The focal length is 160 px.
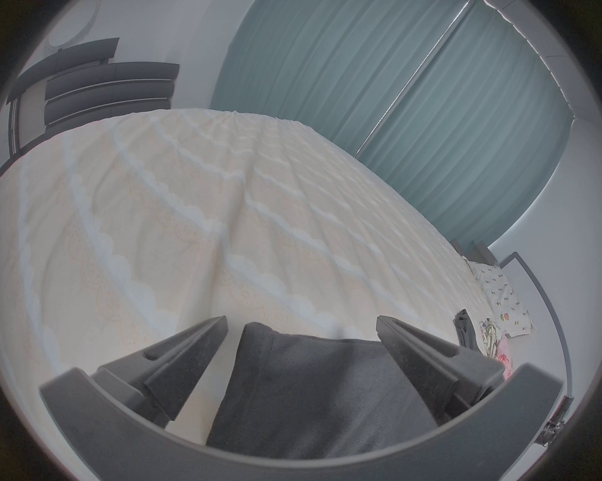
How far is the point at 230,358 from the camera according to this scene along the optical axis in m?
0.080

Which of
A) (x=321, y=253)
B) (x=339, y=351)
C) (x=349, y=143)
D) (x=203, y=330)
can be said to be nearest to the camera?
(x=203, y=330)

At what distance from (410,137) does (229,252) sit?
151.6cm

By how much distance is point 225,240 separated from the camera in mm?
134

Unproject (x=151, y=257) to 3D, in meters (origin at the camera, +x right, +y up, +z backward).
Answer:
(-0.108, -0.012, -0.092)

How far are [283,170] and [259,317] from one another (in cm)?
25.7

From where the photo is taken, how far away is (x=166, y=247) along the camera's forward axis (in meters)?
0.103

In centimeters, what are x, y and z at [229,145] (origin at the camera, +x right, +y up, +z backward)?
(-13.0, 17.5, -25.8)

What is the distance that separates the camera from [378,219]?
1.201 ft

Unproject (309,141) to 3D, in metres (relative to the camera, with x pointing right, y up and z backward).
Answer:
(0.038, 0.412, -0.610)

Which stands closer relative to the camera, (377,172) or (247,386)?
(247,386)

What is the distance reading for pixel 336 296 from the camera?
0.498 ft

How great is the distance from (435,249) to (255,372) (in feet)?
2.418

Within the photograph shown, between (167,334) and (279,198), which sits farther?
(279,198)

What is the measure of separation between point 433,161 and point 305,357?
1.590 metres

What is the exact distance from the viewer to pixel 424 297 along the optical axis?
0.243m

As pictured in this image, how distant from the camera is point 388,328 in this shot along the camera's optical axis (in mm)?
74

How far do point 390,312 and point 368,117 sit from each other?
145.0 cm

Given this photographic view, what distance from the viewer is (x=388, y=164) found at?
1.182 meters

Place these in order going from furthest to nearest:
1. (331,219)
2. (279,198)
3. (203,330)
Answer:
(331,219) > (279,198) > (203,330)

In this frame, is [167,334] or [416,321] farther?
[416,321]

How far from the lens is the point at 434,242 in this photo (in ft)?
2.011

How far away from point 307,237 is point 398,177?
4.629ft
